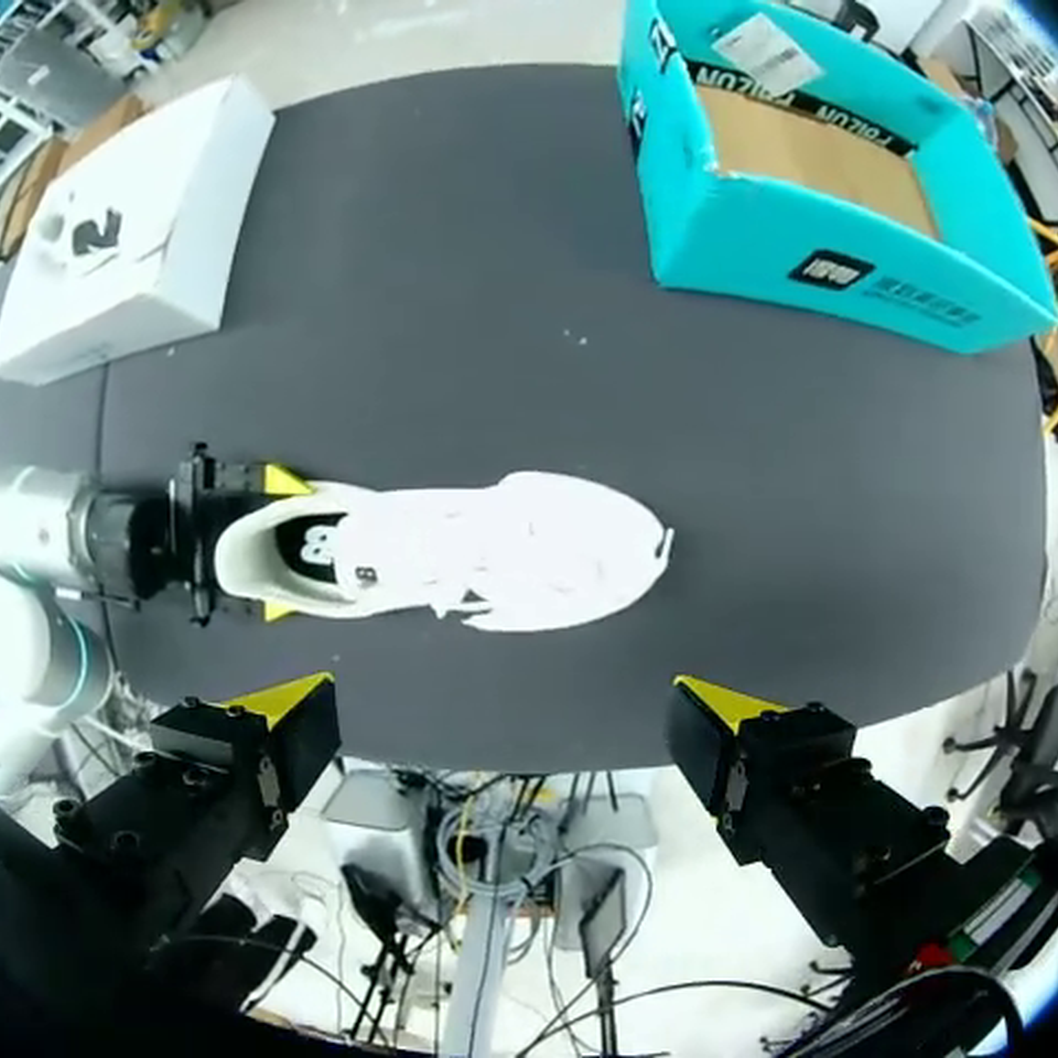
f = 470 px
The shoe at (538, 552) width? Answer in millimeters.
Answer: 75 mm
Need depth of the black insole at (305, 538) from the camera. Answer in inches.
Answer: 12.4 in
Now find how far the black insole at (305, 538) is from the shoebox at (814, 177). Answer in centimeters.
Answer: 58.8 cm
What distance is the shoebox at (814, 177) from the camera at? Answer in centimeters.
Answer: 30.0 cm
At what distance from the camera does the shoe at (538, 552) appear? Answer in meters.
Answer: 0.266 m
